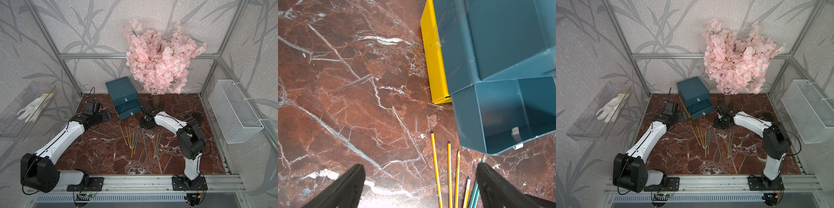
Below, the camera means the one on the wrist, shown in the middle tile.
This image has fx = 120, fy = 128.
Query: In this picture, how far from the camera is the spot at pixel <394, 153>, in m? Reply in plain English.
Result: Approximately 0.247 m.
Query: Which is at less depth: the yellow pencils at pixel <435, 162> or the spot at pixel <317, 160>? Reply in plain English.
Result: The spot at pixel <317, 160> is nearer the lens.
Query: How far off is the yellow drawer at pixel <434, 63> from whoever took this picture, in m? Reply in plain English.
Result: Estimated at 0.242 m.
